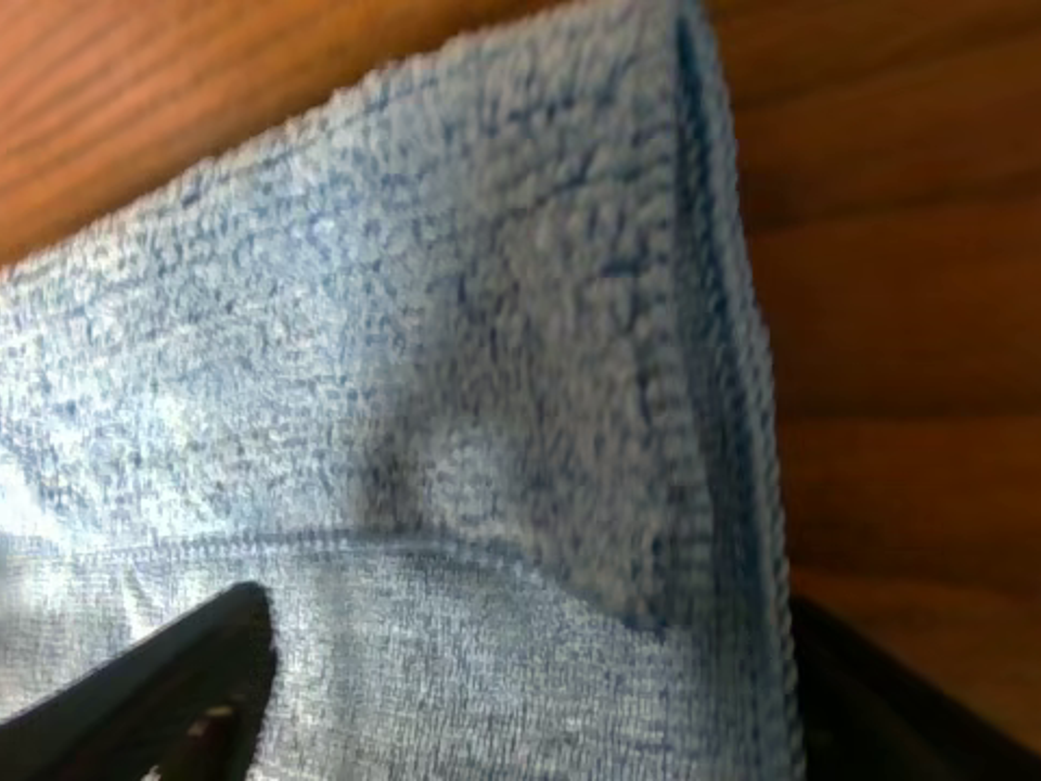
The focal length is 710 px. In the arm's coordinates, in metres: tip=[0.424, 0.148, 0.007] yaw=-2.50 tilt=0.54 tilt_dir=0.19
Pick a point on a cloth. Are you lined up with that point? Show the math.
Cloth: at (369, 382)
Where the gripper would land: (541, 623)
Offset right in the image ≈ -0.026 m
Offset up in the image ≈ 0.033 m
Image right, in the arm's axes = (cos(yaw), sin(yaw)) = (cos(-2.50), sin(-2.50)) = (-0.801, -0.598)
Image up, in the arm's axes = (-sin(yaw), cos(yaw)) = (0.598, -0.801)
Move = offset right × image right + offset up × image up = -0.026 × (-0.801, -0.598) + 0.033 × (0.598, -0.801) = (0.041, -0.011) m
Target = tip + move = (0.424, 0.148) + (0.041, -0.011) = (0.465, 0.137) m
Distance to move = √(0.041² + (-0.011)²) = 0.042 m
Lined up (within 0.02 m)? 0.042 ≥ 0.02, so no
